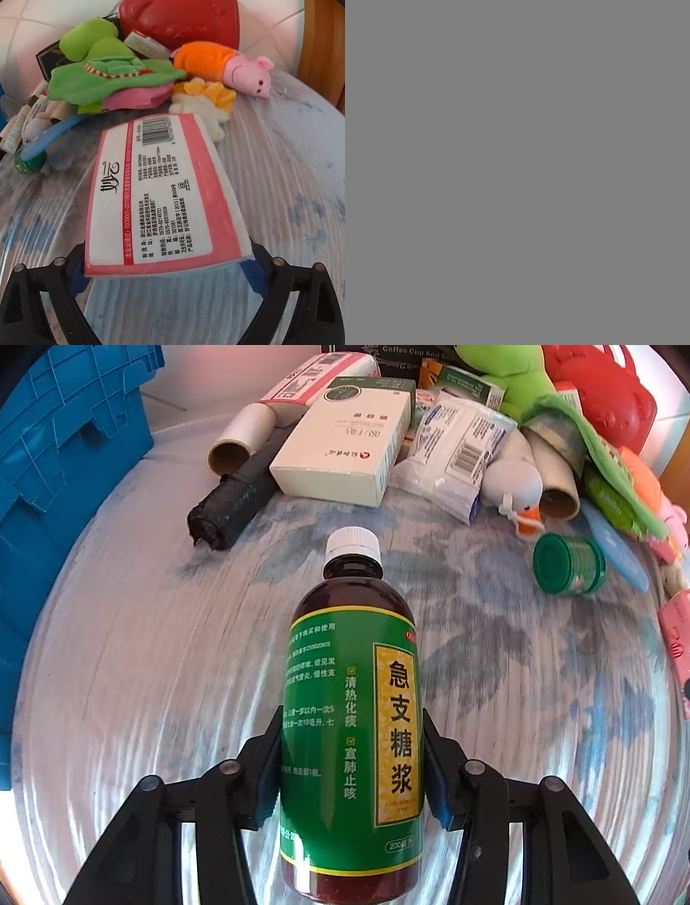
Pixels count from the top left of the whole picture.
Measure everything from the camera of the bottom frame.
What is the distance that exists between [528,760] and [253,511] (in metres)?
0.229

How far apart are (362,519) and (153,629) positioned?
154 mm

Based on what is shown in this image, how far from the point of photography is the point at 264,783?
0.231 ft

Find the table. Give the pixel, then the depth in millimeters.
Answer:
(120, 677), 130 millimeters

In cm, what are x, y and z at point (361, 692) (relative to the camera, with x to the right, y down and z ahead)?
(0.5, 2.0, 8.2)

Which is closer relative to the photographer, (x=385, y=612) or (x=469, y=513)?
(x=385, y=612)

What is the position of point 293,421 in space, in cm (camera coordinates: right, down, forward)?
(-5.2, -20.5, 22.3)

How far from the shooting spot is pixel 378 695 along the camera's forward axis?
0.271 feet

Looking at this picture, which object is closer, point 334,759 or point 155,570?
point 334,759

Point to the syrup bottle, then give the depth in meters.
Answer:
(352, 720), 0.079 meters

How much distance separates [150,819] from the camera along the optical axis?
47mm

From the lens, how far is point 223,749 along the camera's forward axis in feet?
0.376

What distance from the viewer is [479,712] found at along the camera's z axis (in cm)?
12.2

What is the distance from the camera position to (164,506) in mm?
201

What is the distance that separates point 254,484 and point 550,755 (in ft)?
0.824

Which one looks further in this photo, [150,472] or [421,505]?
[150,472]

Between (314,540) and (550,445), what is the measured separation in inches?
8.56

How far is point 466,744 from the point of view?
115 millimetres

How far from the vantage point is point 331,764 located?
0.240 feet
